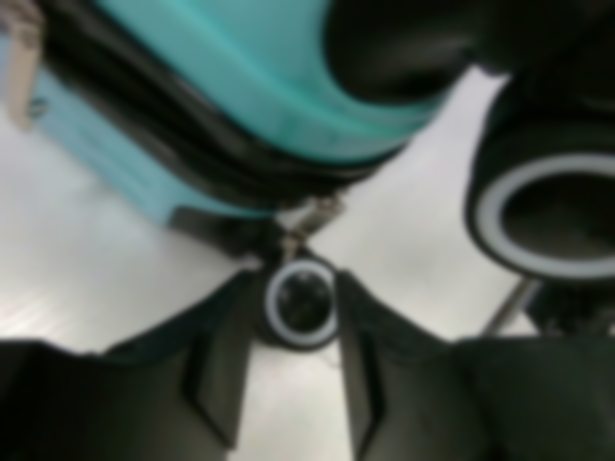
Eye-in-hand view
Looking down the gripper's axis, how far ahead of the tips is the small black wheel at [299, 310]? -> 10 millimetres
